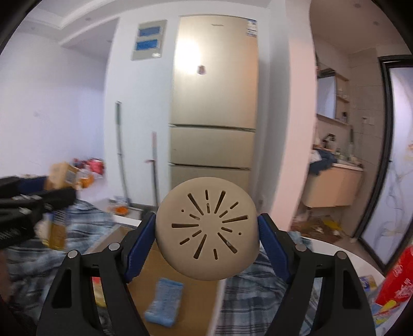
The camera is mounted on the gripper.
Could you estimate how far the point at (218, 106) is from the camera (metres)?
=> Along the camera's viewing axis, the point at (218, 106) is 0.875 m out.
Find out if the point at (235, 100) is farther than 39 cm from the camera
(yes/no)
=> Yes
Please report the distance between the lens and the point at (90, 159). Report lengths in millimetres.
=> Seen from the camera, the point at (90, 159) lies at a depth of 2581 mm.
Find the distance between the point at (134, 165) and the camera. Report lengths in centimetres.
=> From where the picture was taken, the point at (134, 165) is about 155.6 cm away.
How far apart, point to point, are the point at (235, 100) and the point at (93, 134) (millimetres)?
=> Taking depth into account, the point at (235, 100) and the point at (93, 134) are 3025 mm apart.
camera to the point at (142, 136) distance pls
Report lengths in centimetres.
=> The distance between the lens and the point at (142, 136) is 145.6 cm.
